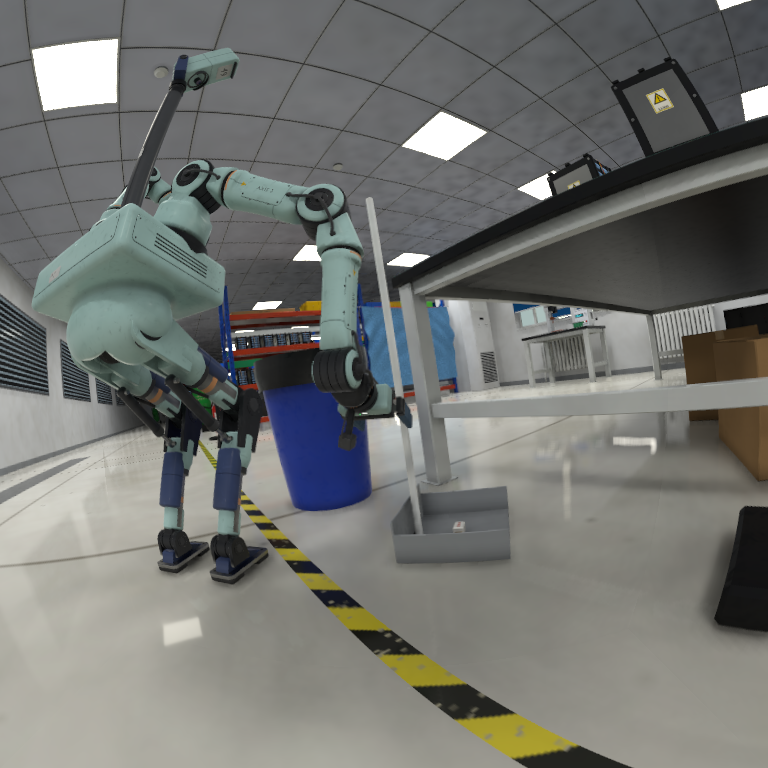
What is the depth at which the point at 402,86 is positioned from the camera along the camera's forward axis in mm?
2098

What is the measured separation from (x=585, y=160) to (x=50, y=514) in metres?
2.64

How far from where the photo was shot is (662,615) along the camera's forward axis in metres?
0.33

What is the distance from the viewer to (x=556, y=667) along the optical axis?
321 millimetres

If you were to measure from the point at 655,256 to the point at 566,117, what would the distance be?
246.8 centimetres

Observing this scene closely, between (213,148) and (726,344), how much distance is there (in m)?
3.57

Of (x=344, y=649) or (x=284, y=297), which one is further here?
(x=284, y=297)

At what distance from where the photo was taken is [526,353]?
501.3 cm

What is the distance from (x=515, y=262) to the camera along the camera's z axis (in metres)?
1.14

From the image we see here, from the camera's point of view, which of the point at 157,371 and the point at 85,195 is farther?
the point at 85,195

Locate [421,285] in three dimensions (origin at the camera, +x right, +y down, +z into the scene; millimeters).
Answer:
(130, -341, 1217)

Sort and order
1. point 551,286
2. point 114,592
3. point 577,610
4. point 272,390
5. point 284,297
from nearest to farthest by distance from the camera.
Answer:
1. point 577,610
2. point 114,592
3. point 272,390
4. point 551,286
5. point 284,297

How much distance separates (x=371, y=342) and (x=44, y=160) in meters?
5.03

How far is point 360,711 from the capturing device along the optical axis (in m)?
0.31

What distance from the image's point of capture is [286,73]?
1782 mm

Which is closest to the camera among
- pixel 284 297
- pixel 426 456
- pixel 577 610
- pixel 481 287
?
pixel 577 610

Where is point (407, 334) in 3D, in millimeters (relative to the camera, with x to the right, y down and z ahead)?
(85, -179, 1296)

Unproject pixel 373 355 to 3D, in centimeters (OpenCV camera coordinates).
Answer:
(-16.6, -45.1, 571.2)

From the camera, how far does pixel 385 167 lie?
10.808ft

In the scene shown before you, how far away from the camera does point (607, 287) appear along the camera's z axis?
1693 mm

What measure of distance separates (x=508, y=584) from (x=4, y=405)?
17.010 feet

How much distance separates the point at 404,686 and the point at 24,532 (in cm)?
160.1

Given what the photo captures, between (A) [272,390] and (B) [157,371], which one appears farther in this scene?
(A) [272,390]
